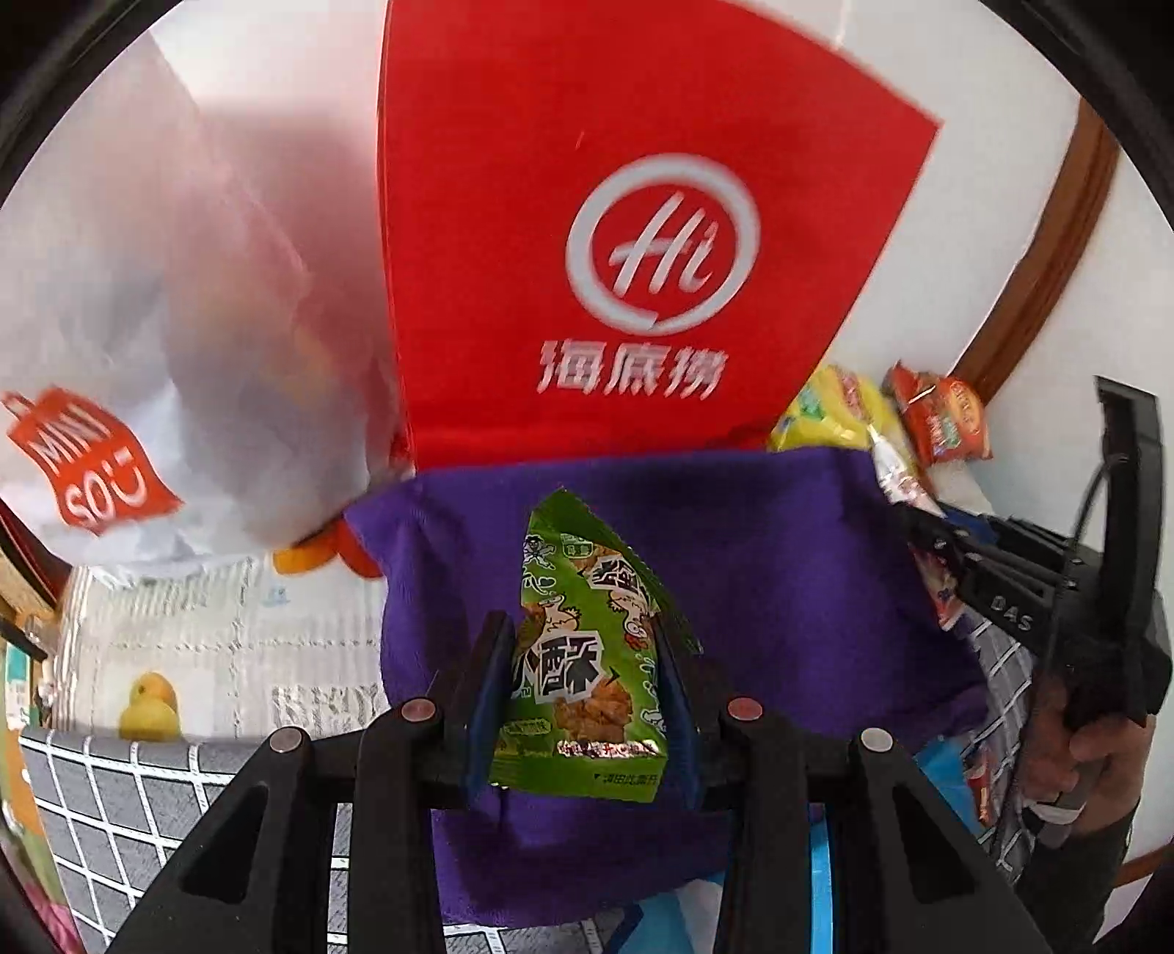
How far away from the viewer does the green snack packet sit? [millimeters] No need to be exact.
85
Before the grasp: does the green snack packet fit within a 70 millimeters grip aperture? (yes/no)
yes
